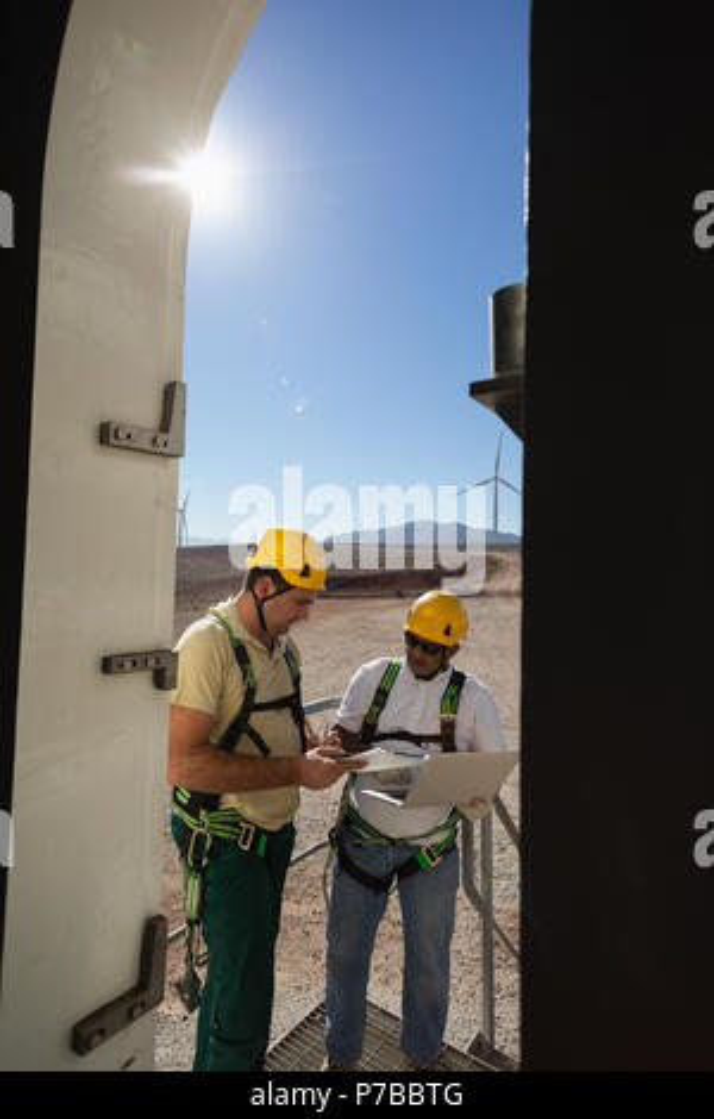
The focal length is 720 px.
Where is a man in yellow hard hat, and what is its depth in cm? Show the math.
Position in the image: (241, 786)
Edge pixels: (222, 1067), (270, 529)
Apparent size = √((270 − 222)² + (1067 − 529)²) = 540 px
Physical size ≈ 170.7 cm
Distance = focal length × physical size / apparent size = 720 × 170.7 / 540 = 227.6 cm
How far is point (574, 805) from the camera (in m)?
0.999
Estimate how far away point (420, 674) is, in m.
2.629
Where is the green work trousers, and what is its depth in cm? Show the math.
Position in the image: (239, 951)
Edge pixels: (227, 1070), (270, 834)
Apparent size = √((270 − 227)² + (1070 − 834)²) = 240 px
Physical size ≈ 73.7 cm
Distance = focal length × physical size / apparent size = 720 × 73.7 / 240 = 221.1 cm
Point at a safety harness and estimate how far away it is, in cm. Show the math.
Position in the image: (224, 820)
Edge pixels: (186, 1005), (286, 648)
Apparent size = √((286 − 186)² + (1005 − 648)²) = 371 px
Physical size ≈ 117.8 cm
Distance = focal length × physical size / apparent size = 720 × 117.8 / 371 = 228.6 cm
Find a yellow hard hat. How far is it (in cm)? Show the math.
Position in the image: (291, 558)
Edge pixels: (251, 546), (324, 572)
Apparent size = √((324 − 251)² + (572 − 546)²) = 77 px
Physical size ≈ 27.0 cm
Distance = focal length × physical size / apparent size = 720 × 27.0 / 77 = 252.5 cm
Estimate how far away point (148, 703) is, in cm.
164.4
